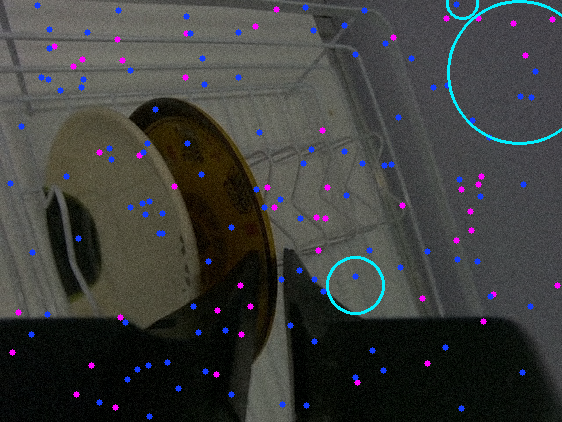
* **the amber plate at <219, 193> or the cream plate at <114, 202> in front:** The amber plate
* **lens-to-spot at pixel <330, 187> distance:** 15.2 in
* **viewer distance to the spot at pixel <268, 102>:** 14.3 in
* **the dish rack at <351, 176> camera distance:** 16.0 in
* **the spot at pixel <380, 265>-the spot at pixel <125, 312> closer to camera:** The spot at pixel <125, 312>
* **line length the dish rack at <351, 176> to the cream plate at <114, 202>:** 10.9 in
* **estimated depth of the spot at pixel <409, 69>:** 16.1 in
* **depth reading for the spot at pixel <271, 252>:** 6.1 in
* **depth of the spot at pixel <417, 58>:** 15.7 in
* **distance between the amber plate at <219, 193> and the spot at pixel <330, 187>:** 9.1 in
